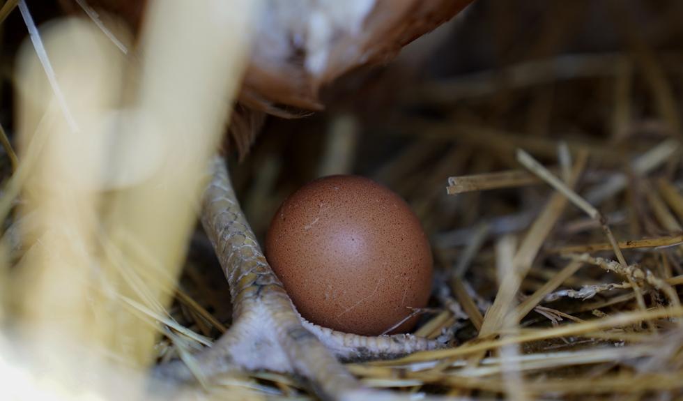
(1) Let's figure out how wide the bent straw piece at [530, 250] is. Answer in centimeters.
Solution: 0.5
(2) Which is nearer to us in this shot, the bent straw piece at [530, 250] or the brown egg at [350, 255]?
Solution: brown egg
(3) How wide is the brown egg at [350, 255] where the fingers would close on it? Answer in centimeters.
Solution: 4.4
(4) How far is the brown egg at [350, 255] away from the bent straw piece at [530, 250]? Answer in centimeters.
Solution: 6.3
